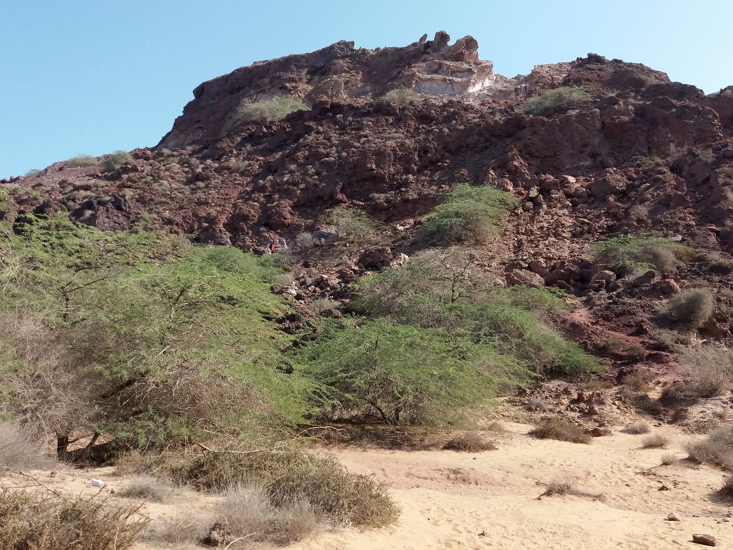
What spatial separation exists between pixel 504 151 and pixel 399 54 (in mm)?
16084

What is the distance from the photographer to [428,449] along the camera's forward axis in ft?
32.0

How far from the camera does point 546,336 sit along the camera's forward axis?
46.3ft

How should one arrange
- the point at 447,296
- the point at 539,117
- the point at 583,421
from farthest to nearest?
the point at 539,117, the point at 447,296, the point at 583,421

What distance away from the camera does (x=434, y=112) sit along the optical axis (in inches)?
1156

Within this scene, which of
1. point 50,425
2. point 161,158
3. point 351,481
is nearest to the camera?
point 351,481

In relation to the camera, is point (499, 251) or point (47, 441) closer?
point (47, 441)

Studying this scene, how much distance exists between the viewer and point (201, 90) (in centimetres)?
4460

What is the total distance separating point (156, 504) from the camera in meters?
5.48

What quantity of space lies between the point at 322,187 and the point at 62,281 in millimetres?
18315

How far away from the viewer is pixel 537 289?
1625 cm

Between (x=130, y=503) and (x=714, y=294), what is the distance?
17.3 metres

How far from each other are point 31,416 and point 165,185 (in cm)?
2325

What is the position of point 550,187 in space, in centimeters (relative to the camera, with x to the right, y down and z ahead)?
(793, -375, 2408)

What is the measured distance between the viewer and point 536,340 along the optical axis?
1379cm

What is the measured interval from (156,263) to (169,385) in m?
3.37

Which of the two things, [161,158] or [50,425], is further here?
[161,158]

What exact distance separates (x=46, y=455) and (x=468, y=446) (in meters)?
6.47

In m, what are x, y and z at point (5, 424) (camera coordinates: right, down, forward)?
(-4.18, 1.73, 6.38)

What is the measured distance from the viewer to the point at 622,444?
1044cm

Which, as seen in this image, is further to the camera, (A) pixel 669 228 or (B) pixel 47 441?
(A) pixel 669 228

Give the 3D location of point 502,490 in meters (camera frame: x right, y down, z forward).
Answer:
(1.90, 3.02, 7.83)

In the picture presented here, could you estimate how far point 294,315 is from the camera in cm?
1543
